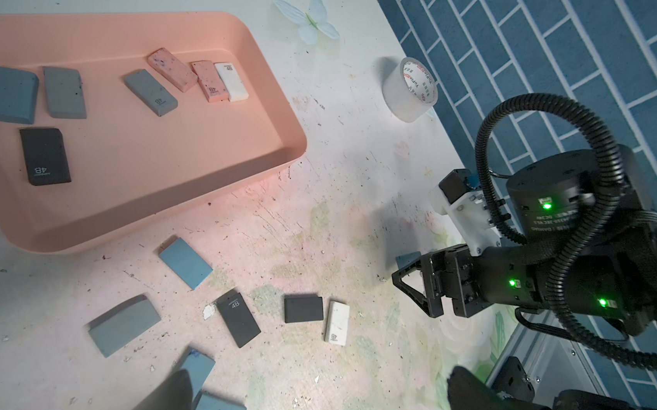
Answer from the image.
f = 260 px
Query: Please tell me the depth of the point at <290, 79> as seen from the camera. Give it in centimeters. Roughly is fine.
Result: 40 cm
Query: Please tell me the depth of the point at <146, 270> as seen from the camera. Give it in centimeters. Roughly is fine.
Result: 23 cm
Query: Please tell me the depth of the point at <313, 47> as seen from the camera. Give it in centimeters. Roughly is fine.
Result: 44 cm
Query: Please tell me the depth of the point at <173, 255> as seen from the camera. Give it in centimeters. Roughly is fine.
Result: 24 cm
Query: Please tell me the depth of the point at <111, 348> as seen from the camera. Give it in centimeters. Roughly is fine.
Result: 20 cm
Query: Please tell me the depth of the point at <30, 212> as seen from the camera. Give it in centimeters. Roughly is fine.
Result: 21 cm
